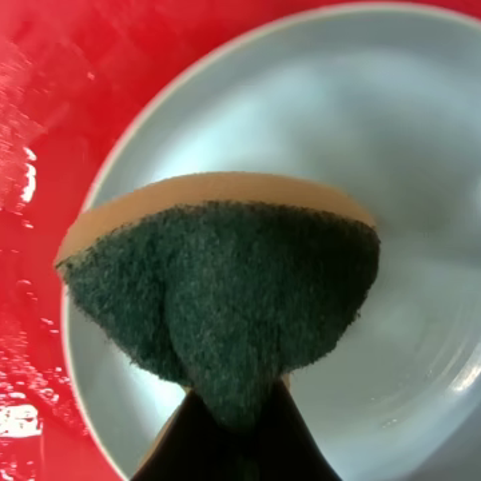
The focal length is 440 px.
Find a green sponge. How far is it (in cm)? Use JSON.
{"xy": [221, 286], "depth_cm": 7.4}
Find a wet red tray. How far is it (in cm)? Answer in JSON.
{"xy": [2, 86], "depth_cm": 12.5}
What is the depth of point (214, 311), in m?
0.075
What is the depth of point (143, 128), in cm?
13.4
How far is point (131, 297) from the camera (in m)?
0.075
